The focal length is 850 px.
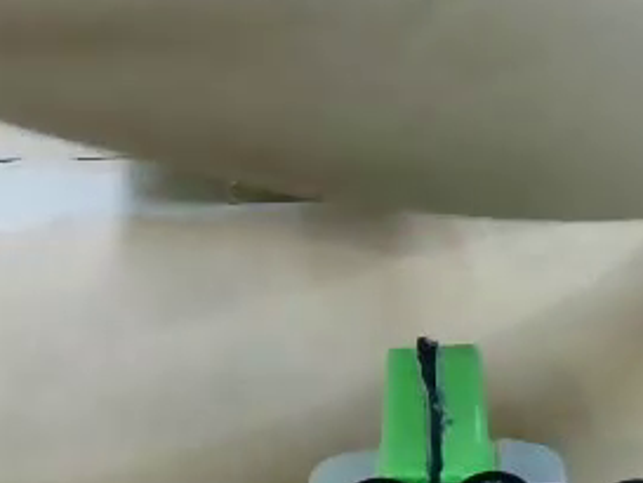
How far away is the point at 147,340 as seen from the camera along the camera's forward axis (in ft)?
0.579

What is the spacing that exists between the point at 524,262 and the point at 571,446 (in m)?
0.058

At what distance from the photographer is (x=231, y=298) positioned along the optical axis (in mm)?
187

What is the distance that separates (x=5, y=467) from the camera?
0.150 metres

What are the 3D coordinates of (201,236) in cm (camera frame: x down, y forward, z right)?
(-0.1, 21.2, -3.0)

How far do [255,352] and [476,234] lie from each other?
0.070 m

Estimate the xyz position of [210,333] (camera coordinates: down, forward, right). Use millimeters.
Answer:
(20, 179, -23)

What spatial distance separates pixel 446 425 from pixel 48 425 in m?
0.080

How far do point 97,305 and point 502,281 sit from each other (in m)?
0.093

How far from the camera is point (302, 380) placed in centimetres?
17.1

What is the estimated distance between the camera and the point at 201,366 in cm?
17.2

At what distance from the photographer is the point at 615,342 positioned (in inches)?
7.08

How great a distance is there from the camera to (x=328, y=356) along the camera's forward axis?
0.576 feet

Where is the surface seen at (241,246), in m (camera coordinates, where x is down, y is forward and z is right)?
(0.001, 0.210, -0.020)

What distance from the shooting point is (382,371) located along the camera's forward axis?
6.82 inches

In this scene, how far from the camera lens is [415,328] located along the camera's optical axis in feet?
0.599
